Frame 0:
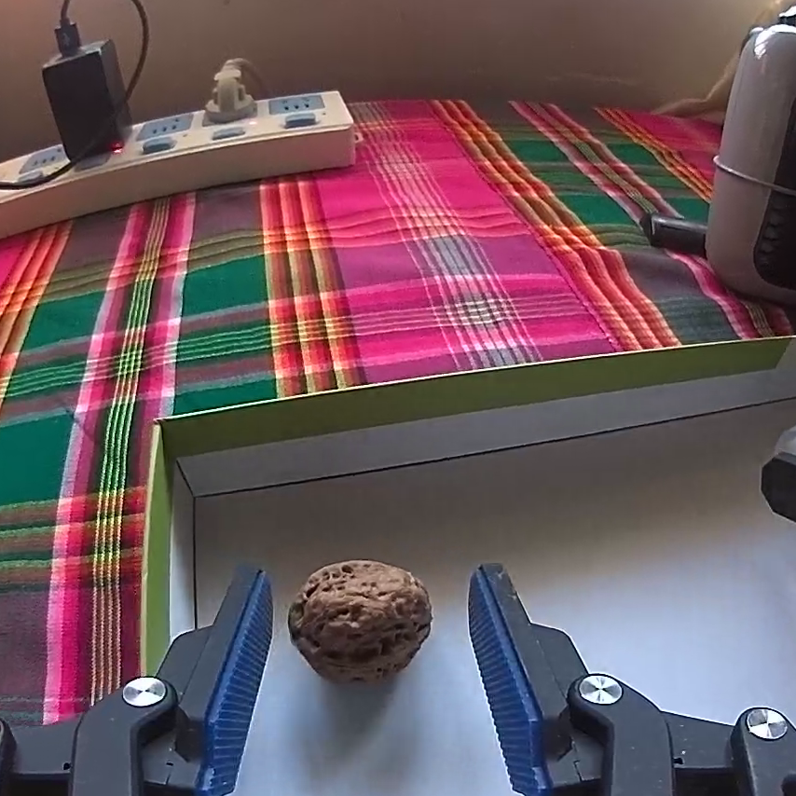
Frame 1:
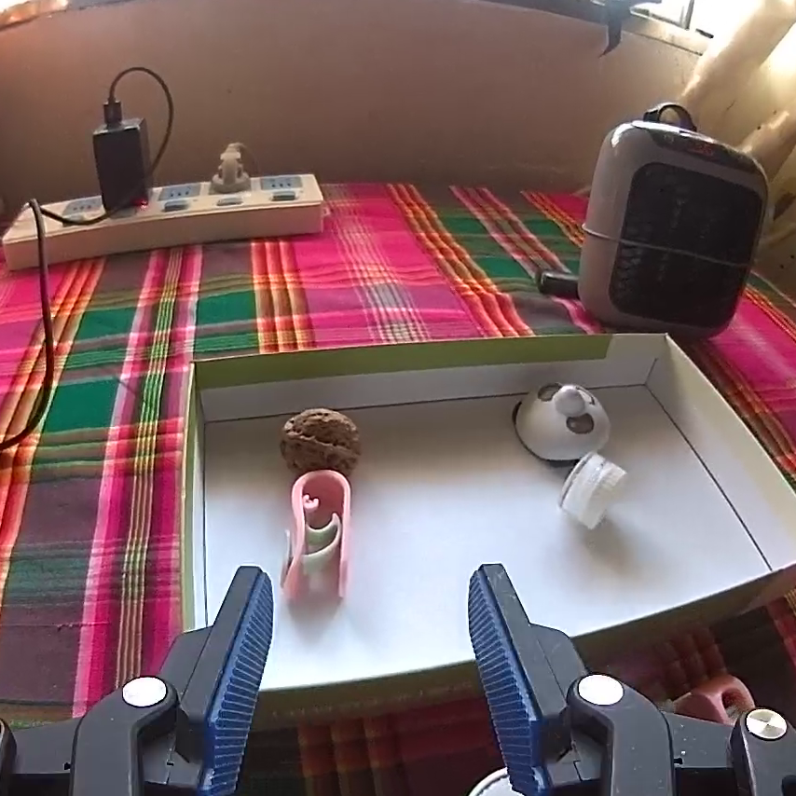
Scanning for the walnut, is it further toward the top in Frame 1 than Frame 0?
yes
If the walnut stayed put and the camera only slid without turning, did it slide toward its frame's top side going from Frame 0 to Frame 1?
no
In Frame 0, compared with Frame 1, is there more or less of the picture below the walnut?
less
